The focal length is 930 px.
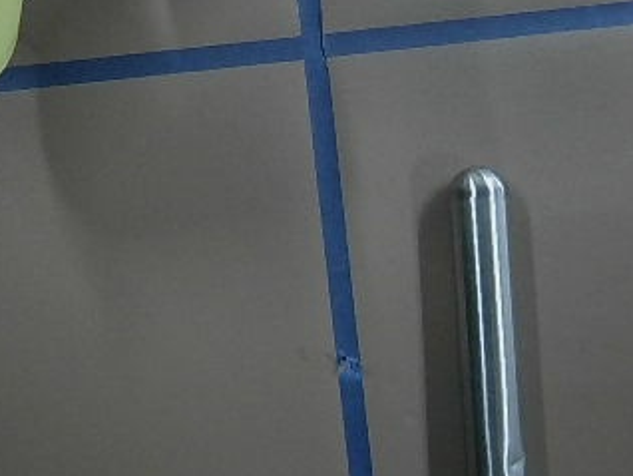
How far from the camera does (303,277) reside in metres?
0.39

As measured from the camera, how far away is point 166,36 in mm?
373

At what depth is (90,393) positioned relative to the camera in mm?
385

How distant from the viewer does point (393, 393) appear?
39.6cm

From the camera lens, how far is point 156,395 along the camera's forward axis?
38.7 cm

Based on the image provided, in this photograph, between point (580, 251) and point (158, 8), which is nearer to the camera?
point (158, 8)

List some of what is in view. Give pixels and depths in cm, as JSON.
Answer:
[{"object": "steel muddler", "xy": [490, 389], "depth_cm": 38.0}]

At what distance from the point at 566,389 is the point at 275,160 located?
0.16 meters

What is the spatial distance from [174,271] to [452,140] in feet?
0.42

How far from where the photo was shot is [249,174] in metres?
0.38

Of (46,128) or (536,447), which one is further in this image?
(536,447)

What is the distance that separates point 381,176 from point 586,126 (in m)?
0.09

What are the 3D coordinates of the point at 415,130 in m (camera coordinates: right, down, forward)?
(0.041, -0.045, 0.386)

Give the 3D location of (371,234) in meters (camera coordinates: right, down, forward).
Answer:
(0.023, -0.002, 0.389)

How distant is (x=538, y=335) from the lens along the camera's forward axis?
1.310 feet

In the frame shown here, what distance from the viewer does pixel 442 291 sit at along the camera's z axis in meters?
0.39

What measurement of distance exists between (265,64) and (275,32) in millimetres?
14
